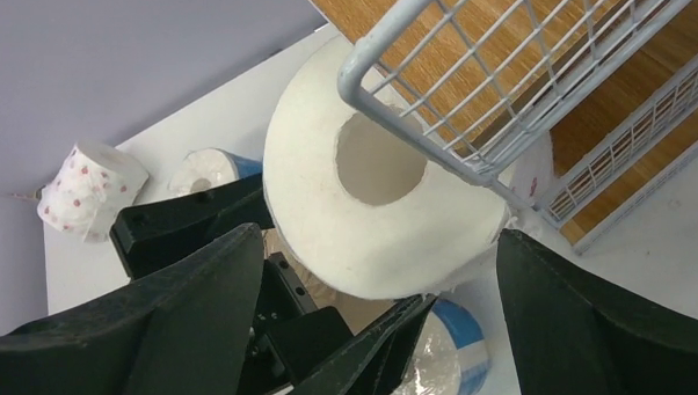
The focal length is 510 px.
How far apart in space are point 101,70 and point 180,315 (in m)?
0.706

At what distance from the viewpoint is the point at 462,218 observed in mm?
175

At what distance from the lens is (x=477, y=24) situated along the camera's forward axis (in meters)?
0.137

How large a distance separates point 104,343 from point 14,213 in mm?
1047

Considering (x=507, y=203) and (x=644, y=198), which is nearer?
(x=507, y=203)

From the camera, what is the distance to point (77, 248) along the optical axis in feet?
2.864

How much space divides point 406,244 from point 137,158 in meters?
0.751

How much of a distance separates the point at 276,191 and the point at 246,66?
0.594 meters

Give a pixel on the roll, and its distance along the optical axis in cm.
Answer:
(365,207), 19.2 cm

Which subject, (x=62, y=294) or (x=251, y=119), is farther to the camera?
(x=62, y=294)

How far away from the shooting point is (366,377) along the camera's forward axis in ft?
0.767

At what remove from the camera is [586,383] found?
8.2 cm

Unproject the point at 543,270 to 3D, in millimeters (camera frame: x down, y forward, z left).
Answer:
(15, 103, -41)

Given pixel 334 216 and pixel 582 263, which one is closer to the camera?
pixel 334 216

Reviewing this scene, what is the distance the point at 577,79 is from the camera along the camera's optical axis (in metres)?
0.130

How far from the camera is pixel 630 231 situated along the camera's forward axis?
0.467 meters

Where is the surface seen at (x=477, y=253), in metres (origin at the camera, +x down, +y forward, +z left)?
(0.020, 0.177, -0.046)

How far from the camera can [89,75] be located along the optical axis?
0.704 m
